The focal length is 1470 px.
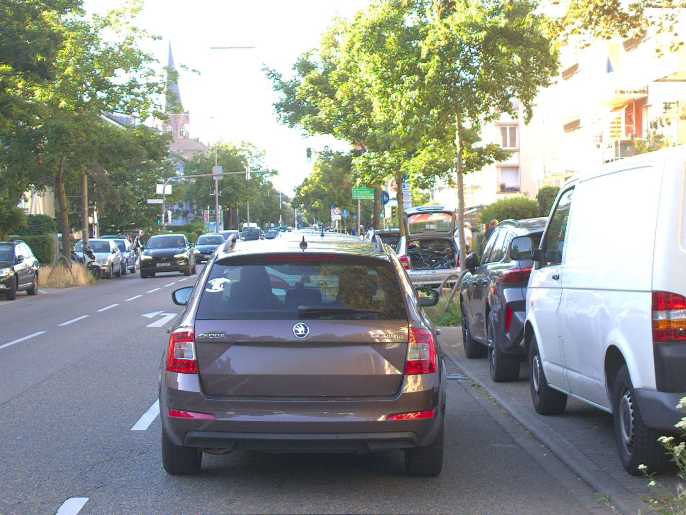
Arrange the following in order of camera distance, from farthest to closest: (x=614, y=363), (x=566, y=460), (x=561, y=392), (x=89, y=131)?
(x=89, y=131) → (x=561, y=392) → (x=566, y=460) → (x=614, y=363)

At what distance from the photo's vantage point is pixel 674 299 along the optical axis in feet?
26.9

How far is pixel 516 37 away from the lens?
23602 millimetres

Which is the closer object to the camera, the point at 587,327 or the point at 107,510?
the point at 107,510

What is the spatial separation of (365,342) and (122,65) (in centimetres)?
3762

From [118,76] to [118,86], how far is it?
1.89ft

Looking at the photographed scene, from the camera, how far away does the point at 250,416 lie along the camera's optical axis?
8.02m

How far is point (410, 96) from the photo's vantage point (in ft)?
80.4

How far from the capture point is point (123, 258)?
176ft

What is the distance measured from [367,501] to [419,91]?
1652 cm

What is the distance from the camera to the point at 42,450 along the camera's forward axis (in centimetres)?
1019

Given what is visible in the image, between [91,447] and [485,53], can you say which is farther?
[485,53]

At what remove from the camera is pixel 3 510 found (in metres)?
8.06

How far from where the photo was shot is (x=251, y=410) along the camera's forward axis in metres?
8.02

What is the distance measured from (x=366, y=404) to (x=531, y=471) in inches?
73.4

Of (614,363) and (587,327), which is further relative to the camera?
(587,327)

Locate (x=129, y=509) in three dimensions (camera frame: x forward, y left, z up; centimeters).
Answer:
(818, 119, -140)

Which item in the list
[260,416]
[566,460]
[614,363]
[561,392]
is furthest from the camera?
[561,392]

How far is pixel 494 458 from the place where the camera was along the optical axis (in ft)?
33.1

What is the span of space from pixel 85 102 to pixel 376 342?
36.8 m

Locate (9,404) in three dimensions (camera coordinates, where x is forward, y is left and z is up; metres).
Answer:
(12.83, 2.92, -1.28)

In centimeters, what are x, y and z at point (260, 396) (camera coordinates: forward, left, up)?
(803, 45, -75)

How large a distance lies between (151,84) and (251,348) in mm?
38732
